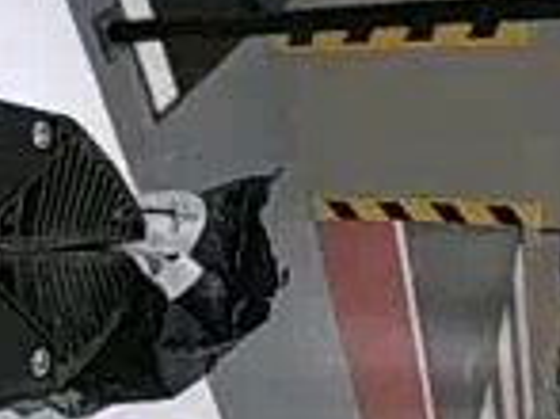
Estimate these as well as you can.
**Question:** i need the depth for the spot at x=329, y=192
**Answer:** Around 2.814 m.

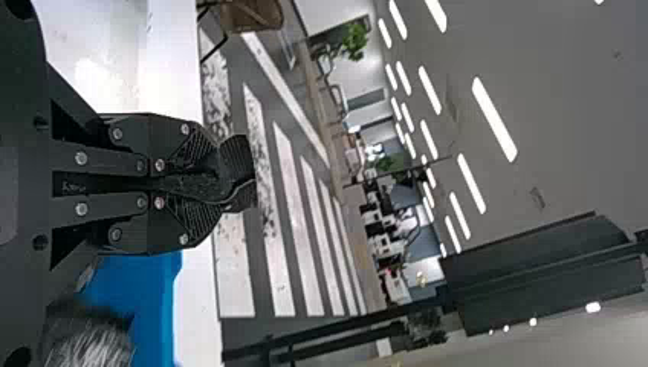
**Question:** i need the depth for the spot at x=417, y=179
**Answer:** Around 7.061 m.

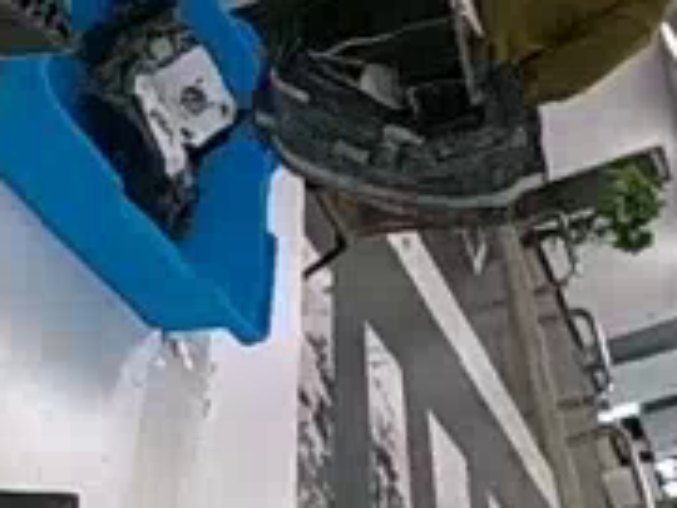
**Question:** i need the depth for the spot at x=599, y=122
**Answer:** Around 8.007 m.

